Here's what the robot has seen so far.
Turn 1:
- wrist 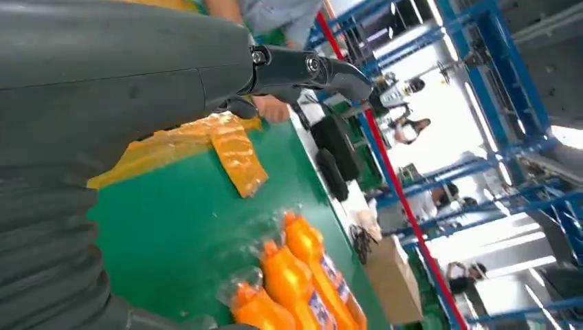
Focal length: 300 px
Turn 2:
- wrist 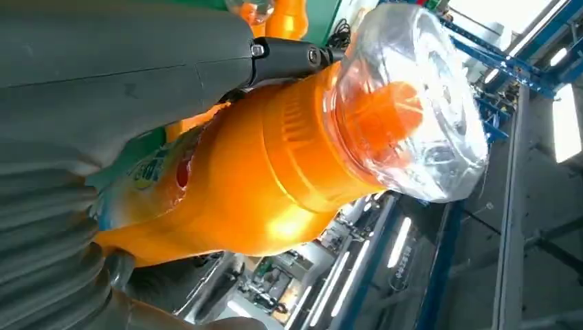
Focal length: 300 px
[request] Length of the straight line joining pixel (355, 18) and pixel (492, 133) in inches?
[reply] 88.1 in
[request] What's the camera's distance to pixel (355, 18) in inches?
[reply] 41.8 in
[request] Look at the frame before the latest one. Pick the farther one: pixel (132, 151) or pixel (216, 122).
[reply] pixel (216, 122)
